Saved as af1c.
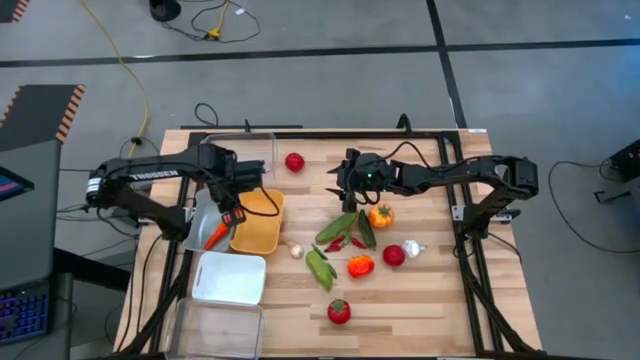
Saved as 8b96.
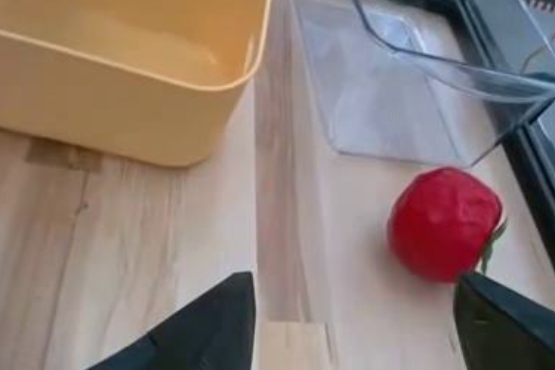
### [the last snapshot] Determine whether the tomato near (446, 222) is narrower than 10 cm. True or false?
true

